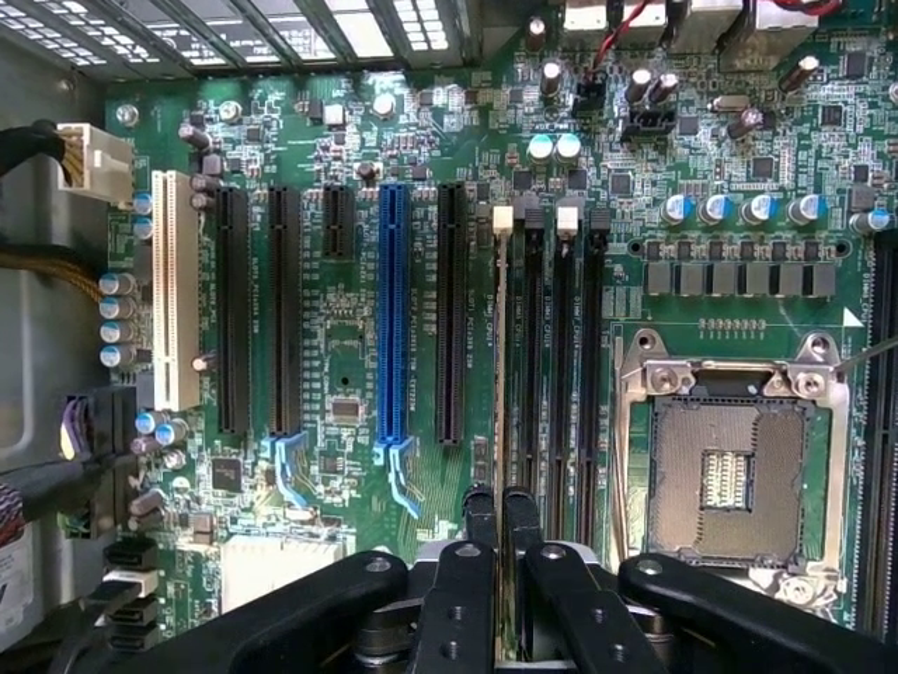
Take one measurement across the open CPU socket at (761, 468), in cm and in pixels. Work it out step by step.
Real span ≈ 7.7 cm
Endpoints: (612, 464), (843, 471)
Apparent span = √((843 - 612)² + (471 - 464)²) = 231 px
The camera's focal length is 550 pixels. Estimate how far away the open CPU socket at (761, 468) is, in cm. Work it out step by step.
Depth = focal length · real span / apparent span = 550 · 7.7 / 231 = 18.3 cm
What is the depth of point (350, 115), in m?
0.199
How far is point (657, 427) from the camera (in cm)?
18.9
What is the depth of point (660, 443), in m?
0.190
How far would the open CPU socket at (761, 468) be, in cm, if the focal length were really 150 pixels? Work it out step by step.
Depth = focal length · real span / apparent span = 150 · 7.7 / 231 = 5.0 cm
